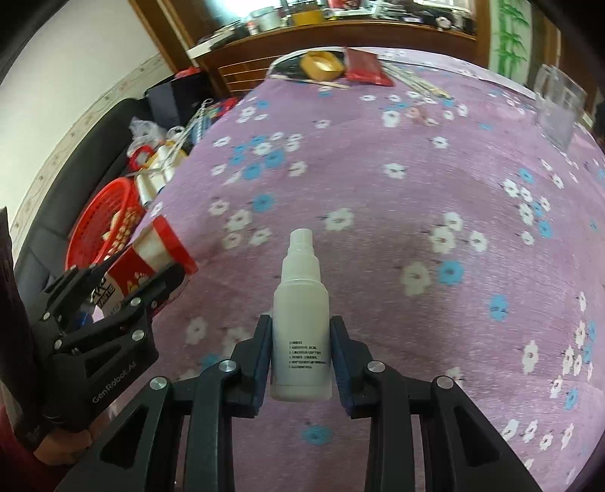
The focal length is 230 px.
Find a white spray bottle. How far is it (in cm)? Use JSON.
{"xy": [301, 314], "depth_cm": 10.9}
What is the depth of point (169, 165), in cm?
72.3
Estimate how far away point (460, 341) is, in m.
0.131
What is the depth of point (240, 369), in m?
0.077
